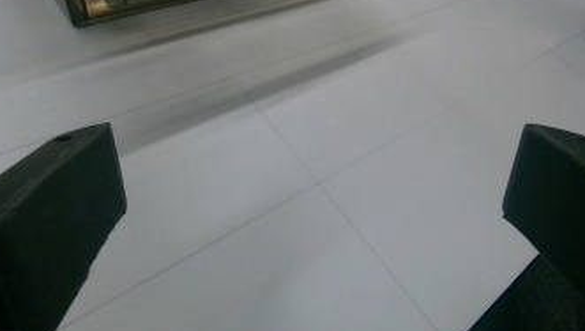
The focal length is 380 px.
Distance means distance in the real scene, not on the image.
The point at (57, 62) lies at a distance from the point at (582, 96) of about 41 centimetres.
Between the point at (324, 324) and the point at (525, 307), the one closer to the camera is the point at (324, 324).
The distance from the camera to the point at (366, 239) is 20 centimetres.
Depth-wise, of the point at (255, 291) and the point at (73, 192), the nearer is the point at (73, 192).
